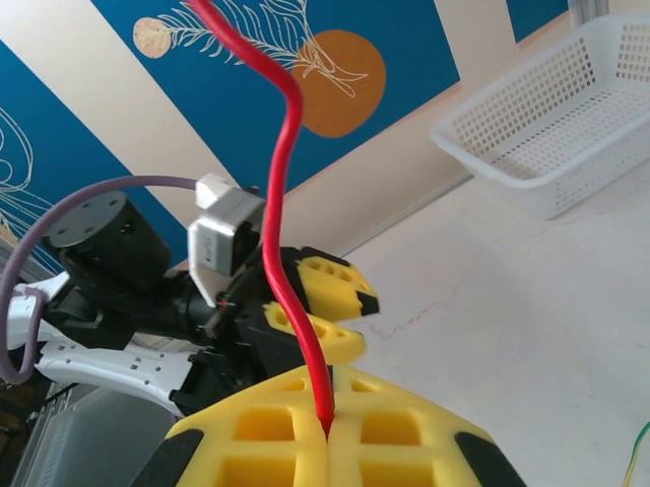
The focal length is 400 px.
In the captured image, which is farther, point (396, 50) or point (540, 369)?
point (396, 50)

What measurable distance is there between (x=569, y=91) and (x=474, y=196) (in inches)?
9.79

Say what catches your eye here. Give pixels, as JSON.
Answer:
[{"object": "red cable", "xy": [272, 240]}]

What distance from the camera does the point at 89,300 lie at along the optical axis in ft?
0.995

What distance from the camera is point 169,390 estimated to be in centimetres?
43.3

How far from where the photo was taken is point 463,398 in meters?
0.432

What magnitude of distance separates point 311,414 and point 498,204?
60.7cm

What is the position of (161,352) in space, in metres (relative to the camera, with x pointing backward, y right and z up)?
(-0.456, -0.185, -0.125)

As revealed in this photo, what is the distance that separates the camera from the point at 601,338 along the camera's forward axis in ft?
1.324

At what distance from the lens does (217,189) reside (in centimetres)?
23.8

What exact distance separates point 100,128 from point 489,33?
2.046 ft

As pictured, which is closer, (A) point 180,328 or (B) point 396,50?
(A) point 180,328

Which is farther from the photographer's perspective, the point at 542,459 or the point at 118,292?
the point at 542,459

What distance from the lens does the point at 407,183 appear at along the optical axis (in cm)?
74.9

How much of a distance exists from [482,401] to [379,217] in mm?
420

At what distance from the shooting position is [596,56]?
25.58 inches

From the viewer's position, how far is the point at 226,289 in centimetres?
25.1

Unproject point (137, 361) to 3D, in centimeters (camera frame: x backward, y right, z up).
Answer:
(-45.5, -21.2, -13.6)
